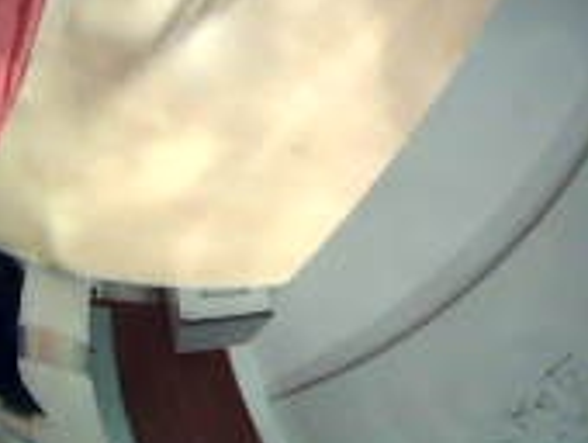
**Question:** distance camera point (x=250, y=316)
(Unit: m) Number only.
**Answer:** 1.126

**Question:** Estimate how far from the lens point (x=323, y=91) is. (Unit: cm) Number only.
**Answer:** 19.0

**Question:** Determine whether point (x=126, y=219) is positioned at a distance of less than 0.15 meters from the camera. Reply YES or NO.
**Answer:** NO

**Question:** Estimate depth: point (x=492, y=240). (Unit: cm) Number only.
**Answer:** 56.5

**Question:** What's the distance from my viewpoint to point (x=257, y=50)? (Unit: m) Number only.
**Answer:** 0.146

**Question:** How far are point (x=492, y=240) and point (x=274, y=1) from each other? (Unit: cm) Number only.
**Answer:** 70.0

